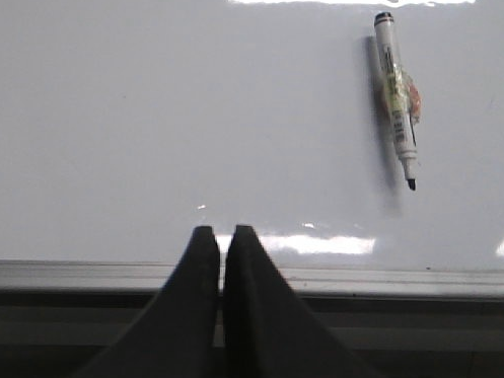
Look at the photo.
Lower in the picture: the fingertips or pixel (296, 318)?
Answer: pixel (296, 318)
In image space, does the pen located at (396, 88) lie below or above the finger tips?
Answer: above
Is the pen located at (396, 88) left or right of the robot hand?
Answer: right
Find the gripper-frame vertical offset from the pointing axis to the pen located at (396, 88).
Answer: down: 3.7 cm
